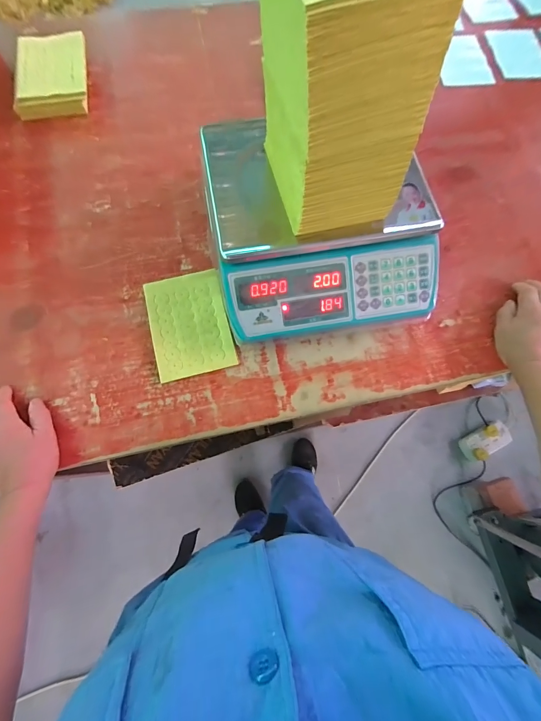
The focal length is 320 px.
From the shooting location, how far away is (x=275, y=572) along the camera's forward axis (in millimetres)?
235

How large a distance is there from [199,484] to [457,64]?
1.43 metres

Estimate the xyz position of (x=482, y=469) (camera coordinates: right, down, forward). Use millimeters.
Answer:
(810, 415, 1236)

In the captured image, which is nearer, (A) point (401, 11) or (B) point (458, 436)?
(A) point (401, 11)

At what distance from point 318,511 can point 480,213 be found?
612 millimetres

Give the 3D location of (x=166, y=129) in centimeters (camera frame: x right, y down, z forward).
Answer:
(-19.3, -42.7, 59.8)

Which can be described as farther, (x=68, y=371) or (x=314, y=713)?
(x=68, y=371)

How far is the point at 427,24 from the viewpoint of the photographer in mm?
246

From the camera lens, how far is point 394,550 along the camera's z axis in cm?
116.8

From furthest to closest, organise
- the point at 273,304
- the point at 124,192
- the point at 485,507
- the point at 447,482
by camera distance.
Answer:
the point at 447,482, the point at 485,507, the point at 124,192, the point at 273,304

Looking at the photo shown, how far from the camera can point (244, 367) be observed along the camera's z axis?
1.543 feet

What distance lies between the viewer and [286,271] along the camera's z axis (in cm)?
43.2

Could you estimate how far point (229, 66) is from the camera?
0.65 metres

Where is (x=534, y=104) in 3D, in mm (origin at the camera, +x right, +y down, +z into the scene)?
(526, -512, 645)

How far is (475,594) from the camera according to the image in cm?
112.3

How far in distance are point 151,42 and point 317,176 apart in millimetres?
633

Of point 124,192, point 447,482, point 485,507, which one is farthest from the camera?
point 447,482

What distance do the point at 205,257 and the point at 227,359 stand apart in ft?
0.59

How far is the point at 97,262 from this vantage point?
507 mm

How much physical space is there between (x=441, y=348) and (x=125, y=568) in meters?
1.31

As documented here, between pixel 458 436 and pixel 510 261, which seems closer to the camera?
pixel 510 261

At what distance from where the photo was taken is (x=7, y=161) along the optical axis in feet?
1.86

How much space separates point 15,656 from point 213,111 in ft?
2.71
